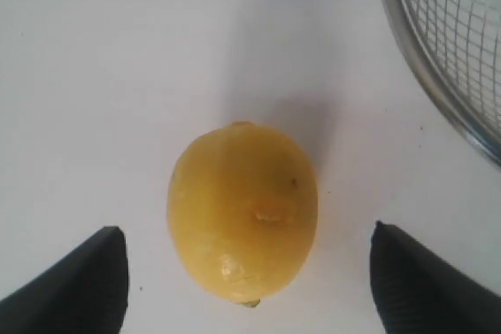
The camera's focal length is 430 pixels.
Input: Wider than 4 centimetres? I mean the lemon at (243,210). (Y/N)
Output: Y
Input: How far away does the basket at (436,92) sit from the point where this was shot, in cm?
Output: Approximately 12.4 centimetres.
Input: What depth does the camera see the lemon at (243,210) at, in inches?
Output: Estimated at 5.9 inches.
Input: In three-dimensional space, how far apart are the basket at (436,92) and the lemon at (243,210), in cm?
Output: About 7.1 centimetres.
